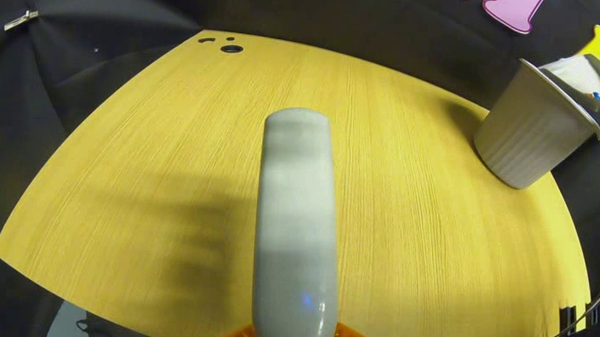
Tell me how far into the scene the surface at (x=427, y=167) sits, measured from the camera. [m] roughly 0.427 meters
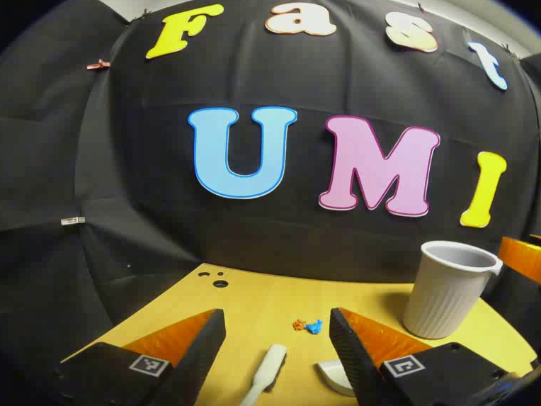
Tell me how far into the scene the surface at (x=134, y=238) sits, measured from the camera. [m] roughly 0.768 meters
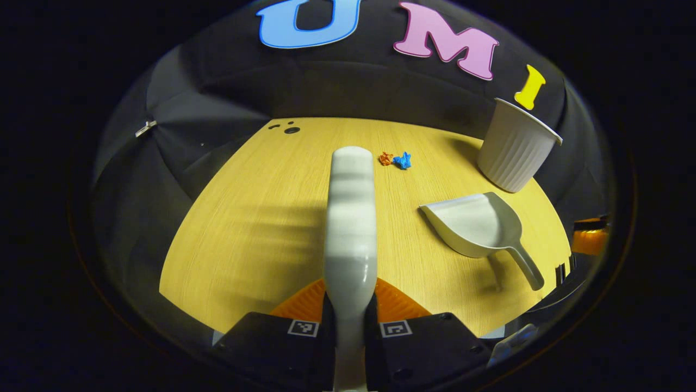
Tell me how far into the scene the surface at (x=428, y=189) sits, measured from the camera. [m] roughly 0.336 meters
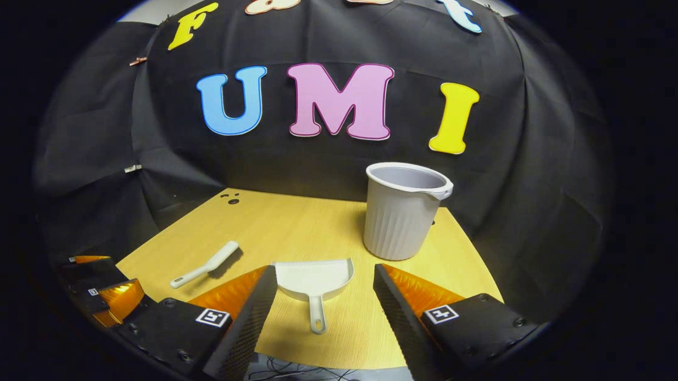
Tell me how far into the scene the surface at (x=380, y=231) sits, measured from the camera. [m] roughly 0.473 meters
